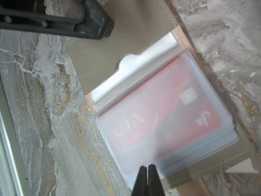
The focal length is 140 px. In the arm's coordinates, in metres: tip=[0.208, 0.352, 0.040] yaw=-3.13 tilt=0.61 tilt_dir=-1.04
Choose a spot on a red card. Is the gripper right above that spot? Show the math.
Red card: at (161, 109)
Where the gripper would land: (151, 164)
Offset right in the image ≈ 0.008 m
Offset up in the image ≈ 0.040 m
Image right, in the arm's axes = (cos(yaw), sin(yaw)) = (cos(-3.13), sin(-3.13)) = (-1.000, -0.012)
Image up, in the arm's axes = (-sin(yaw), cos(yaw)) = (0.012, -1.000)
Move = offset right × image right + offset up × image up = 0.008 × (-1.000, -0.012) + 0.040 × (0.012, -1.000) = (-0.008, -0.040) m
Goal = tip + move = (0.208, 0.352) + (-0.008, -0.040) = (0.200, 0.312) m
Length of the move = √((-0.008)² + (-0.040)²) = 0.041 m
Lined up (within 0.02 m)? 0.041 ≥ 0.02, so no
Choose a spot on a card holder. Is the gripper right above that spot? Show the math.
Card holder: at (135, 12)
Where the gripper would land: (151, 164)
Offset right in the image ≈ -0.016 m
Offset up in the image ≈ 0.118 m
Image right, in the arm's axes = (cos(yaw), sin(yaw)) = (cos(-3.13), sin(-3.13)) = (-1.000, -0.012)
Image up, in the arm's axes = (-sin(yaw), cos(yaw)) = (0.012, -1.000)
Move = offset right × image right + offset up × image up = -0.016 × (-1.000, -0.012) + 0.118 × (0.012, -1.000) = (0.017, -0.118) m
Goal = tip + move = (0.208, 0.352) + (0.017, -0.118) = (0.225, 0.234) m
Length of the move = √(0.017² + (-0.118)²) = 0.119 m
Lined up (within 0.02 m)? 0.119 ≥ 0.02, so no
